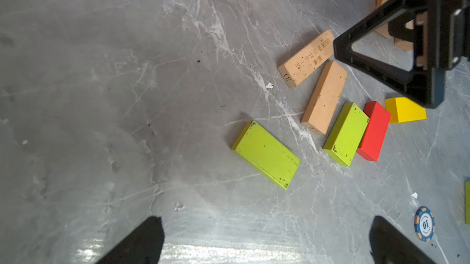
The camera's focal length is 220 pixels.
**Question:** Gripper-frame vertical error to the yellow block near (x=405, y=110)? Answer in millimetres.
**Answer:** Down 42 mm

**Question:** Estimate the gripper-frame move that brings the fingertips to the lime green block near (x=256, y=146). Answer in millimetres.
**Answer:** Left 7 mm, then down 27 mm, then forward 93 mm

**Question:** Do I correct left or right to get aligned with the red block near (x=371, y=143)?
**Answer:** Right

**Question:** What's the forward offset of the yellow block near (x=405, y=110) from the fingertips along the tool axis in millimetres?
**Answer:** Roughly 183 mm

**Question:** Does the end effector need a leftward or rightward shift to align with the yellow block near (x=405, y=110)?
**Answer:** Right

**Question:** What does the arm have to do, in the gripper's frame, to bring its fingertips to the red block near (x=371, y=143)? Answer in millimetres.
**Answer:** Right 123 mm, then down 60 mm, then forward 140 mm

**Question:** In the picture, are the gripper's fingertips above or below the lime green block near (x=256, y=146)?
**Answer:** Below

